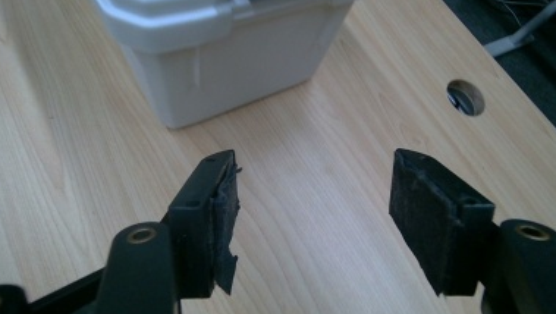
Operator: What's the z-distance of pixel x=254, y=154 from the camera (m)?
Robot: 0.279 metres.
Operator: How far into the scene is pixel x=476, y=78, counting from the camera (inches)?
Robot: 14.6 inches.
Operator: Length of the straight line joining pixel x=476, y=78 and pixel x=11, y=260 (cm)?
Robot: 47.0 centimetres.
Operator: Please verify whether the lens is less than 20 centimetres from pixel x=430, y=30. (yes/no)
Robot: No.
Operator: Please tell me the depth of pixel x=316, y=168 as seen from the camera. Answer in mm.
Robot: 286 millimetres.
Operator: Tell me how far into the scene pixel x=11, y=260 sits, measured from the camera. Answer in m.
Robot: 0.216 metres.
